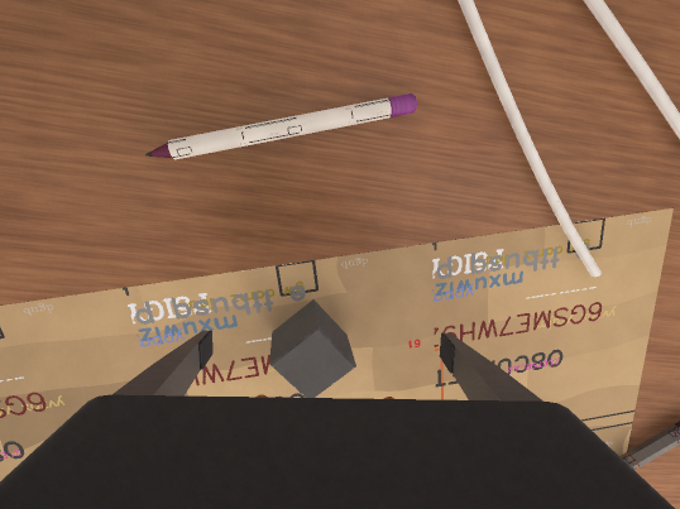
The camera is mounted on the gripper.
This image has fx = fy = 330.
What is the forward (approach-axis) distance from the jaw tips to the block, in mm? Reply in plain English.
Roughly 7 millimeters.
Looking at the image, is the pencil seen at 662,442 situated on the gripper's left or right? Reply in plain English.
Hmm, right.
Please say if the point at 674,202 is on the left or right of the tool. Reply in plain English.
The answer is right.
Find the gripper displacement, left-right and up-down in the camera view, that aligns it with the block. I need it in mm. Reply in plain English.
Correction is 7 millimeters to the left and 7 millimeters down.
